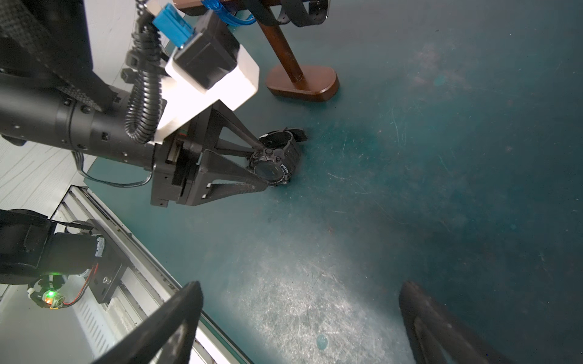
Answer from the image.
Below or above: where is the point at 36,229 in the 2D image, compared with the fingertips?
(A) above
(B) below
(A)
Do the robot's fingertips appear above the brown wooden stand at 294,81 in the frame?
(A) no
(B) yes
(A)
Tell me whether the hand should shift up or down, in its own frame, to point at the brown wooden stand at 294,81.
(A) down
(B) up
(B)
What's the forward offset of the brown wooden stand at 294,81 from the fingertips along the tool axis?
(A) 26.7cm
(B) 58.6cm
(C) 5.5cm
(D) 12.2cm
(A)
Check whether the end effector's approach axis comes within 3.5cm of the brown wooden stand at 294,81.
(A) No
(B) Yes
(A)
